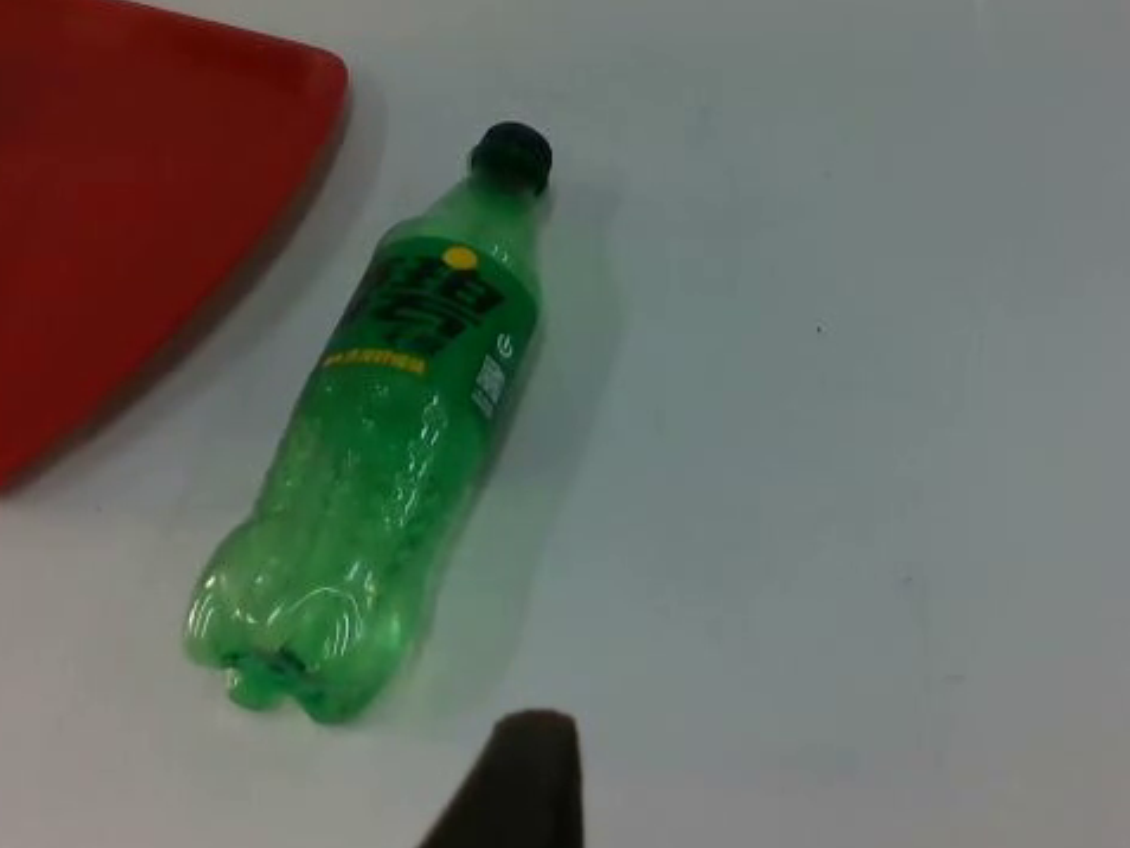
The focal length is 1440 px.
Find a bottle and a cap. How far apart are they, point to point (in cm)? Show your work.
Bottle: at (311, 598), depth ≈ 40.5 cm
Cap: at (512, 152), depth ≈ 54.3 cm
Difference across the image ≈ 15.6 cm
Depth difference = 54.3 - 40.5 = 13.8 cm
Distance = sqrt(difference across the image^2 + depth difference^2) = sqrt(15.6^2 + 13.8^2) = 20.8 cm
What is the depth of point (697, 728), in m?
0.426
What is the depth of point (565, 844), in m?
0.093
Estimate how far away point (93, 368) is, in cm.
50.7
